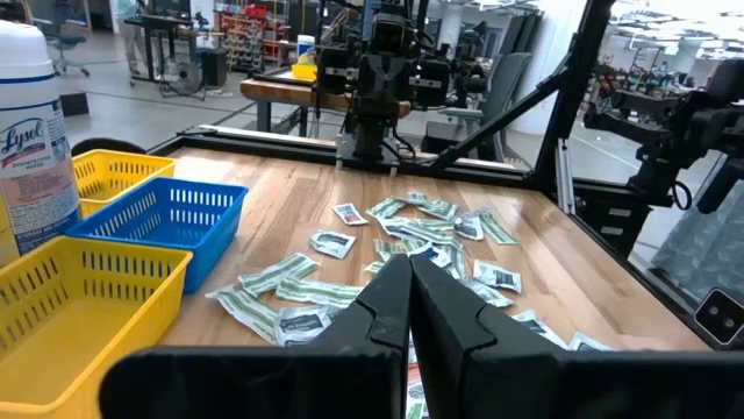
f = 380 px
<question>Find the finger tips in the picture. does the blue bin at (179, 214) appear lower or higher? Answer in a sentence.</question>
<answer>The blue bin at (179, 214) is higher in the picture.</answer>
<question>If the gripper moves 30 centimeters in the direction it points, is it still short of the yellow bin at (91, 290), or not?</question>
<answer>no</answer>
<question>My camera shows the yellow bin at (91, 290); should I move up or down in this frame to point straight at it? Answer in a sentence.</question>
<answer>In the wrist camera image, pointing straight at the yellow bin at (91, 290) requires the gripper to move down.</answer>
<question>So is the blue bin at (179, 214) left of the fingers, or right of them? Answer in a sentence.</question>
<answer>In this image, the blue bin at (179, 214) sits on the gripper's left.</answer>
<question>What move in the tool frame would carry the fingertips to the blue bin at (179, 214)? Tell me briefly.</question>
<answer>Shift 24.8 centimeters left, 10.2 centimeters down and 33.0 centimeters forward.</answer>
